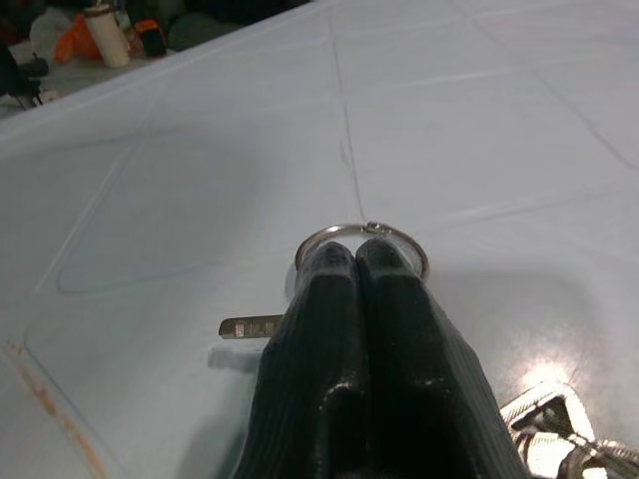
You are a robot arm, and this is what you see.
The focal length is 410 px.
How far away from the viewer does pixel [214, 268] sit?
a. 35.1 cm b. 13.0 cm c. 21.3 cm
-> b
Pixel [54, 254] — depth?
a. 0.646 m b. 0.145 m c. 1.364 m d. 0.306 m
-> b
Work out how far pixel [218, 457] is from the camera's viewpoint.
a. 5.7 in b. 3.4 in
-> b
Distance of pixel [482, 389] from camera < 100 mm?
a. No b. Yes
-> b
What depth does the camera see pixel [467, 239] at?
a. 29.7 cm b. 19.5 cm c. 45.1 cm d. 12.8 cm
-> d
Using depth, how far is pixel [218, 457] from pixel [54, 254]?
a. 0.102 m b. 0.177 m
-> a
